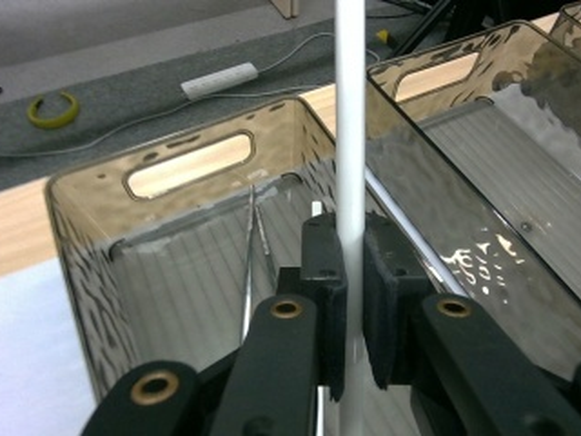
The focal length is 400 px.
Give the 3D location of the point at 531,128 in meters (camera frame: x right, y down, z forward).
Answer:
(0.210, -0.079, 0.330)

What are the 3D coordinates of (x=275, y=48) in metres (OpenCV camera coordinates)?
(-0.058, -0.653, 1.519)

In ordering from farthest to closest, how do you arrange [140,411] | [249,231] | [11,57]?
[11,57], [249,231], [140,411]

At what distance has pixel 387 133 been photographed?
0.27 m

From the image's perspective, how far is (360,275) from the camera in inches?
3.88

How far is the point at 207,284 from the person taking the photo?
0.857 ft

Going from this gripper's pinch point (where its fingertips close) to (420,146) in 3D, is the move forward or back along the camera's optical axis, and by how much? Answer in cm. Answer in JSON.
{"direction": "forward", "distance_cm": 12.4}

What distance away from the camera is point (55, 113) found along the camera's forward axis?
1327 mm

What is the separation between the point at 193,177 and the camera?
26.9 cm

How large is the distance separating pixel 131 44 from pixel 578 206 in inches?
64.09

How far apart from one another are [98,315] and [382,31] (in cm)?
157.8

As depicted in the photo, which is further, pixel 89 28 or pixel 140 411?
pixel 89 28

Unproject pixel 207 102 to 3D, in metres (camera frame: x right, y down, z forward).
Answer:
(-0.279, -0.392, 1.357)

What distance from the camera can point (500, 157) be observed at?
0.32m

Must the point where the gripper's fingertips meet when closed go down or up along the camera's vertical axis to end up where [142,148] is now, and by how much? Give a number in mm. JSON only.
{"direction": "up", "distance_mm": 47}

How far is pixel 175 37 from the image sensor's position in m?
1.56

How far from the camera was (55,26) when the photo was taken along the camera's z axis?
160.1cm

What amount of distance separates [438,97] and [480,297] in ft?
0.58

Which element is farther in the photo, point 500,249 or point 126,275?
point 126,275

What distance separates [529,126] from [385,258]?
0.33m

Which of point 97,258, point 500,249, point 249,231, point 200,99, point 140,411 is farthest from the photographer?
point 200,99

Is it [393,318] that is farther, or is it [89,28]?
[89,28]

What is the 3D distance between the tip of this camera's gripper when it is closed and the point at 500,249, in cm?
13.7

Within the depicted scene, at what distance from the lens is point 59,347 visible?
9.54 inches

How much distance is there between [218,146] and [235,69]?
1266 mm

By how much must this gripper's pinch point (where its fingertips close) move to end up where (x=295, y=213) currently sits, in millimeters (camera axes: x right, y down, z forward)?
(-13, -11, 178)

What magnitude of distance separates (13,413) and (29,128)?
1.32 metres
